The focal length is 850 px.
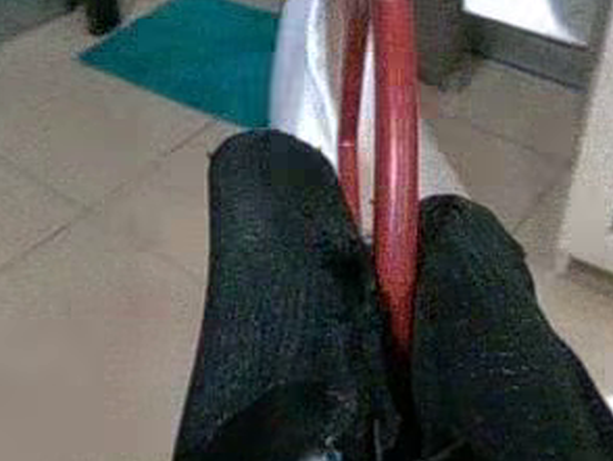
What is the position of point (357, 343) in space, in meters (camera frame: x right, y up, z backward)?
(0.004, -0.009, -0.069)

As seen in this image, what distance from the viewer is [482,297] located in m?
0.070

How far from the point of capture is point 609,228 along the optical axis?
1.014 metres

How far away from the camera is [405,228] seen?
76mm

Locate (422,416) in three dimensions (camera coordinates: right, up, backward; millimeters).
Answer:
(9, -14, -66)

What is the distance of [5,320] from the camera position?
106.2 cm

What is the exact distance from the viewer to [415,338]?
70 millimetres

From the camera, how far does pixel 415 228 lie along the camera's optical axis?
0.077 meters

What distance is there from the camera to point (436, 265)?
73 mm

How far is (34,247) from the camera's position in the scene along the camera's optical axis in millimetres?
1141

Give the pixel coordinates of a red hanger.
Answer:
(393, 99)

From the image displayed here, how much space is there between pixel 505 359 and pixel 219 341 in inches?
0.90
